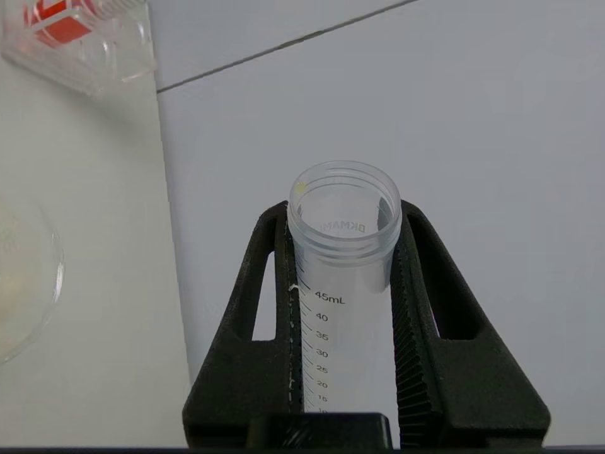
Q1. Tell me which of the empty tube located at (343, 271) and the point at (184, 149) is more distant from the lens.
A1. The point at (184, 149)

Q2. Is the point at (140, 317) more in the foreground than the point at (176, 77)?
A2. Yes

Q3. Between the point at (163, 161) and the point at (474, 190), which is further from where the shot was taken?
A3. The point at (163, 161)

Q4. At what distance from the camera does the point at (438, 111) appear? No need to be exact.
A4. 36 centimetres

